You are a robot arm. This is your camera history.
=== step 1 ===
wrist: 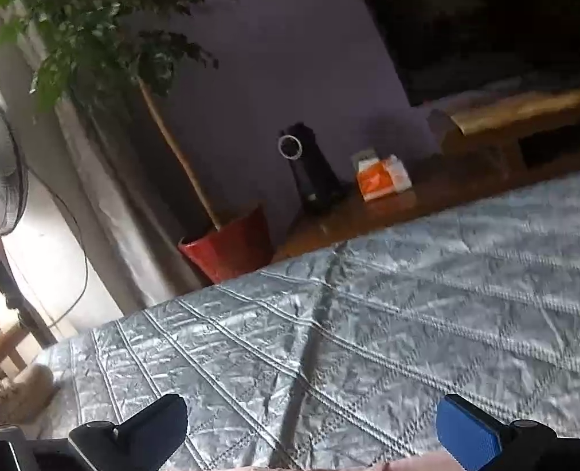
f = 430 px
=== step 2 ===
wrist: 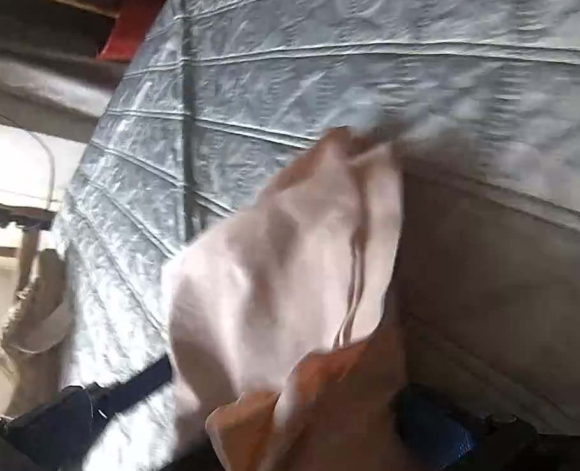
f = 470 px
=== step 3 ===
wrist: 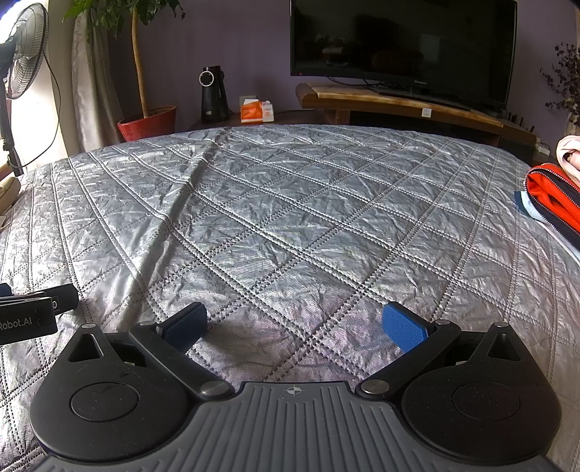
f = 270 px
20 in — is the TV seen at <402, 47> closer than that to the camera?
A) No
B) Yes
A
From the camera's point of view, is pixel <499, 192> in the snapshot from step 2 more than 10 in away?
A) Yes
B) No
B
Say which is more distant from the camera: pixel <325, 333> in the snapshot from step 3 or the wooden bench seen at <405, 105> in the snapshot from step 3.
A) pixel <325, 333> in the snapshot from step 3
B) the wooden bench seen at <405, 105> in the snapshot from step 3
B
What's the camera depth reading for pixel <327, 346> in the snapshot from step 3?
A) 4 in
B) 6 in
B
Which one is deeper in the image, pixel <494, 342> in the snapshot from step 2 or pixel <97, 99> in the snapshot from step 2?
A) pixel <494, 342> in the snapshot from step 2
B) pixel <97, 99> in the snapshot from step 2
B
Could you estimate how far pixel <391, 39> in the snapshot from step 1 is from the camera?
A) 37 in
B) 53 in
A
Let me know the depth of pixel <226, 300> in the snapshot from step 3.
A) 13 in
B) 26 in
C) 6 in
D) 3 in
C
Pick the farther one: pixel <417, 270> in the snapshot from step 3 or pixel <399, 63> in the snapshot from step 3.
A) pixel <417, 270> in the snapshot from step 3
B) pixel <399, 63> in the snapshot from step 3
B
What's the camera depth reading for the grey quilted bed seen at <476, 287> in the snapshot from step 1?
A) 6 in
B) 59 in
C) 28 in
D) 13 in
D
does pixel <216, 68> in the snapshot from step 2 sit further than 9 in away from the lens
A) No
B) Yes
B
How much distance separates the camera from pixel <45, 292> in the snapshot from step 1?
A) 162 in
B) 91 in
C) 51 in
C
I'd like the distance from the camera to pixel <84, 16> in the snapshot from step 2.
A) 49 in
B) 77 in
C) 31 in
A
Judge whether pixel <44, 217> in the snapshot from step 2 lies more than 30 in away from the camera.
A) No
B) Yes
B
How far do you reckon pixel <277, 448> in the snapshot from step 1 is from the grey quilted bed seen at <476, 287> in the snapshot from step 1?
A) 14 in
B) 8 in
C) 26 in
B
